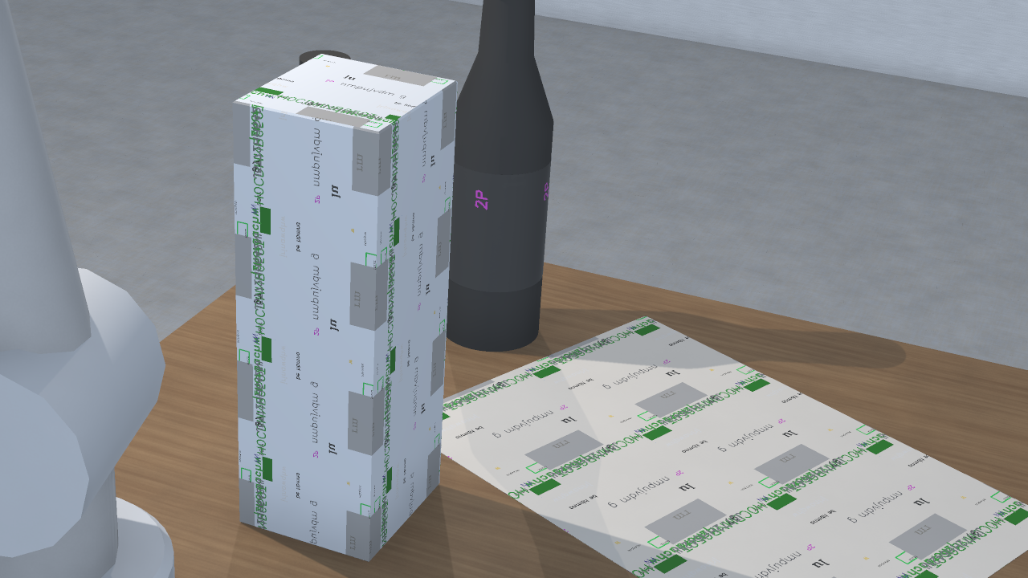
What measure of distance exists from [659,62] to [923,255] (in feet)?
3.16

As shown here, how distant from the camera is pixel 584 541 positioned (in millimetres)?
837

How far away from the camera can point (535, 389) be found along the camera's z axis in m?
0.97

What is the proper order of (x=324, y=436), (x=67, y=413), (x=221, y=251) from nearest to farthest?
1. (x=67, y=413)
2. (x=324, y=436)
3. (x=221, y=251)

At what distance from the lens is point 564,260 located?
256.9 centimetres

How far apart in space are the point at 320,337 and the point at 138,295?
1.67 m

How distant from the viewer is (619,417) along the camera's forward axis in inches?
37.36

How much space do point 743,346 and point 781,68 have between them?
2515 millimetres

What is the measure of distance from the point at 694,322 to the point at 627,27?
8.691 feet

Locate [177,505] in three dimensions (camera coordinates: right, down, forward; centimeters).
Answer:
(-16.9, 10.9, 84.5)

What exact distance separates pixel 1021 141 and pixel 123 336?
8.872 feet

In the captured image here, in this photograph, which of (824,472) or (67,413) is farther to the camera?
(824,472)

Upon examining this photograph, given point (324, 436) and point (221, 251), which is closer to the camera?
point (324, 436)

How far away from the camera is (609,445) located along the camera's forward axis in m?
0.92

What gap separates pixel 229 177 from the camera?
2.79 metres

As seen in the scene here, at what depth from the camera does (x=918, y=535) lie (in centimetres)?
85.9

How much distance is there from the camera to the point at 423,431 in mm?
838

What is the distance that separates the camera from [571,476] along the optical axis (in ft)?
2.92

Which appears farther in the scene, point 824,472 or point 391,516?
point 824,472

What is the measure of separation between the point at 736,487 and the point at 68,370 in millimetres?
375

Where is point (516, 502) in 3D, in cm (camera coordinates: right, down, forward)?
(0.1, 11.0, 86.5)

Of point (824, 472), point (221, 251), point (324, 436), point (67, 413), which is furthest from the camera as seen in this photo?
point (221, 251)

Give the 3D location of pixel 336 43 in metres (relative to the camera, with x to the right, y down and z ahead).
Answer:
(-0.365, -0.503, 3.445)
